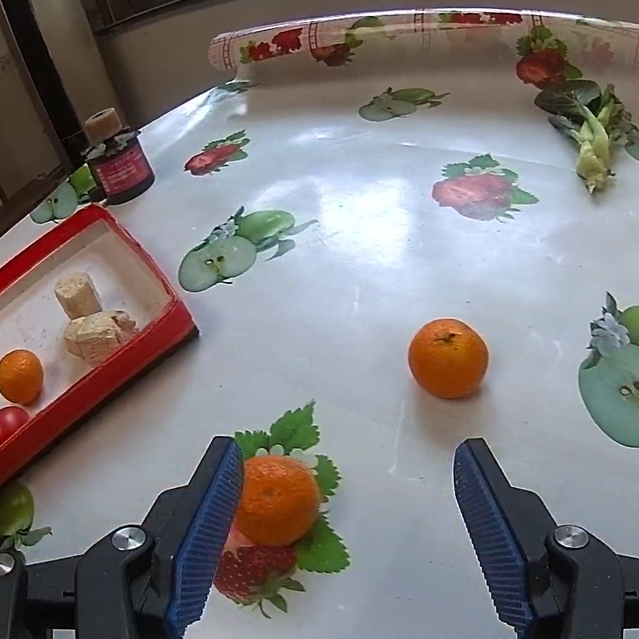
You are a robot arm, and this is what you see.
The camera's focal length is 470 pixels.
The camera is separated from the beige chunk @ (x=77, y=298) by 27.2 cm.
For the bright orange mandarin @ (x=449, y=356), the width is 3.5 cm.
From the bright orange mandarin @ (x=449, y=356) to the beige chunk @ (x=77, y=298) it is 23.5 cm.
